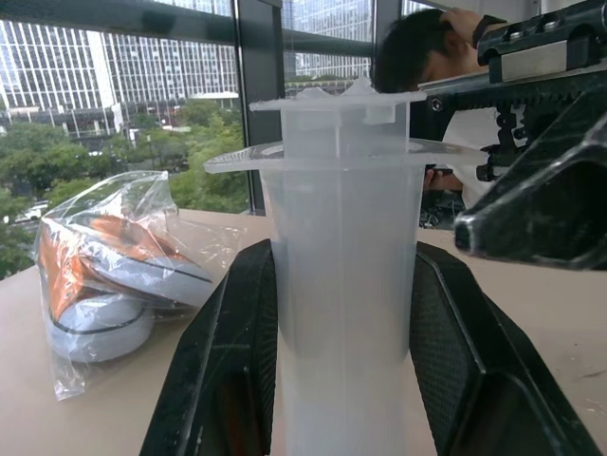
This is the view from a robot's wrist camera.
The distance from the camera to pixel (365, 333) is 8.5 centimetres.
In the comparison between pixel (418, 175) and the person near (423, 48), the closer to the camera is pixel (418, 175).
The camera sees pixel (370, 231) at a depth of 7.7 centimetres.
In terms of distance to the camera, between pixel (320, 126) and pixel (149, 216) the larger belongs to pixel (149, 216).
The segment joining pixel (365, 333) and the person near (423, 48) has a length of 91.9 centimetres.
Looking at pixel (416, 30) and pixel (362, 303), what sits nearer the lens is pixel (362, 303).
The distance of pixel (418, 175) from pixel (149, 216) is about 36.7 centimetres.
